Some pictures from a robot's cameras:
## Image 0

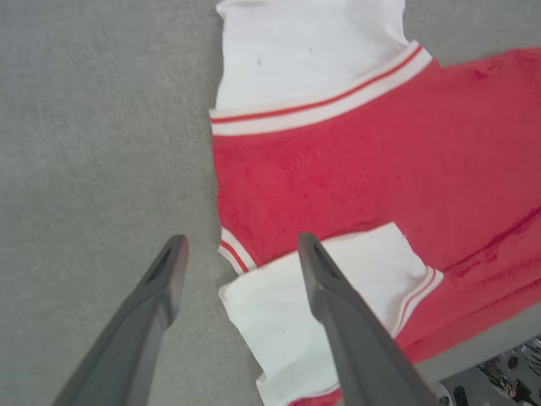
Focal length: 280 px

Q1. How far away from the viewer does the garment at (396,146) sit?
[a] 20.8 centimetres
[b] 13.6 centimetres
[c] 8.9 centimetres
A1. [a]

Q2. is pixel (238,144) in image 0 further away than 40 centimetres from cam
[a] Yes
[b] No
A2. [b]

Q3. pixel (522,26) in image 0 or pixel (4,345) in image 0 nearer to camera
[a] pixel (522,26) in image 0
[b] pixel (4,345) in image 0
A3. [b]

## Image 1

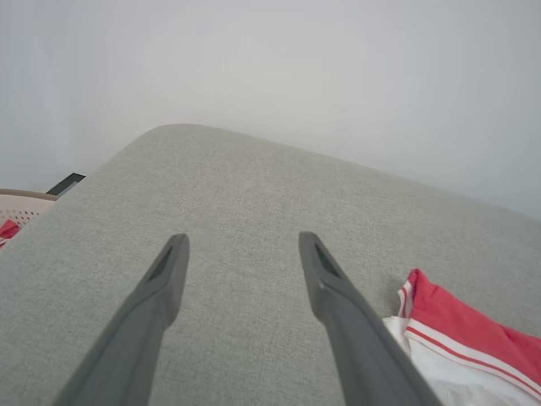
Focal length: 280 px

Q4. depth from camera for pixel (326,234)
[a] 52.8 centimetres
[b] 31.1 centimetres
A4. [b]

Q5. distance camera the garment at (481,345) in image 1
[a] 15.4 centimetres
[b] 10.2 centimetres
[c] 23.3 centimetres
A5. [c]

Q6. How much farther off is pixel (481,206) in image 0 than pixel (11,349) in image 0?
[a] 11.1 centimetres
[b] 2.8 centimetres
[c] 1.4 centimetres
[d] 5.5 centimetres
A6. [d]

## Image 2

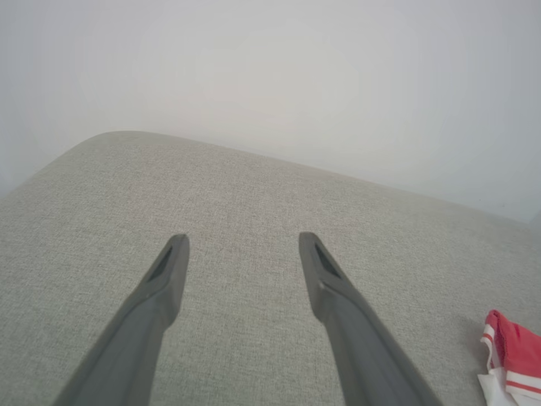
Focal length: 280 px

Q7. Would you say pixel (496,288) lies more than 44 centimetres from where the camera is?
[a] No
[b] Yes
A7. [a]

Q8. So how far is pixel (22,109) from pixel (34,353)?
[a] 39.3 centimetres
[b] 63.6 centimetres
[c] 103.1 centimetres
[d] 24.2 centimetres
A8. [b]

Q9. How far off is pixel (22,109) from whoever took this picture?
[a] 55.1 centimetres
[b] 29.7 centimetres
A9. [a]

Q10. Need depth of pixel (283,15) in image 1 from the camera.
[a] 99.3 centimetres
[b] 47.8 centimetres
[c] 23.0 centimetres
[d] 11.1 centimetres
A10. [b]

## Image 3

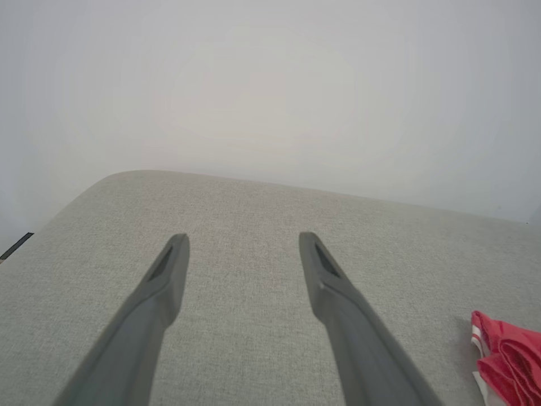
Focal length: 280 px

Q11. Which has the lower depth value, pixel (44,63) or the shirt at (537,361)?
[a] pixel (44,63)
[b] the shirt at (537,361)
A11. [b]

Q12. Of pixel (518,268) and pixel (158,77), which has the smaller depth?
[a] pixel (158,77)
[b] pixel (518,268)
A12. [b]

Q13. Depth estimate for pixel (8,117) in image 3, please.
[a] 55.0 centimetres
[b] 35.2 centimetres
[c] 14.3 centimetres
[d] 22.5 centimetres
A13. [a]

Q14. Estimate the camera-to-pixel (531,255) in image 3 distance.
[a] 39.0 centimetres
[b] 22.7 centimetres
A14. [a]

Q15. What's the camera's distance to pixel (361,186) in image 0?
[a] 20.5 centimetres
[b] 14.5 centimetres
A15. [a]

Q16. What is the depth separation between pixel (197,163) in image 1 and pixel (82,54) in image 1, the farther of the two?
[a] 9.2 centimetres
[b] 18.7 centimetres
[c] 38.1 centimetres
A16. [b]

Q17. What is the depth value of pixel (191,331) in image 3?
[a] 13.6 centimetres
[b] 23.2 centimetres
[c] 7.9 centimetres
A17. [b]

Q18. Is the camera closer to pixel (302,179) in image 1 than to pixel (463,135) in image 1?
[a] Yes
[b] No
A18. [a]

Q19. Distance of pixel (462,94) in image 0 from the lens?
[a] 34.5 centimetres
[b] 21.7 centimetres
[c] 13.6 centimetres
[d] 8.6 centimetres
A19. [b]

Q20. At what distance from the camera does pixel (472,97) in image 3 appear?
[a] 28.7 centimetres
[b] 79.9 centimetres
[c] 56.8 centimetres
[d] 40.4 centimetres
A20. [c]

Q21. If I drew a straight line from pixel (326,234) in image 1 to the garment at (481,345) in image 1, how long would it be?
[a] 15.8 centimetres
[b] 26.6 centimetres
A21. [a]

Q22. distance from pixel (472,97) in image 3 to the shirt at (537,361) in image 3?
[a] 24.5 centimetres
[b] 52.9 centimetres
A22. [b]

